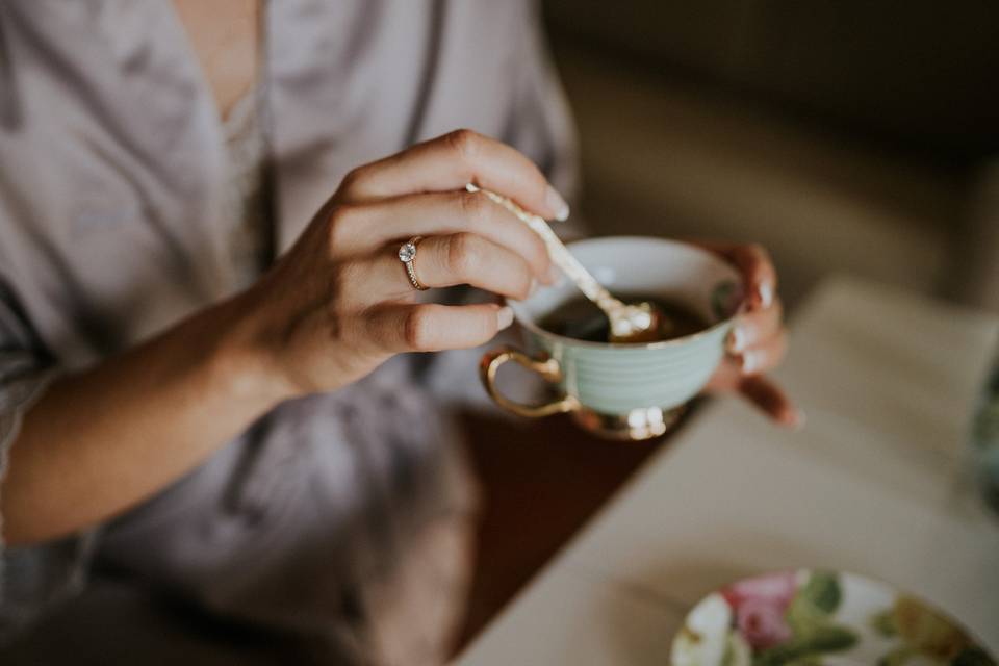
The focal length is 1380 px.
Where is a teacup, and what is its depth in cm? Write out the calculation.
Pixel: (625, 367)
Edge pixels: (511, 411), (736, 272)
Size in the image = sqrt((736 - 511)^2 + (411 - 272)^2) = 264 px
True size: about 11.3 cm
Distance from the camera = focal length * true size / size in the image = 1380 * 11.3 / 264 = 59.1 cm
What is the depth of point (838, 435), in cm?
73.5
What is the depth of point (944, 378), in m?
0.785
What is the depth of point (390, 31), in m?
0.812
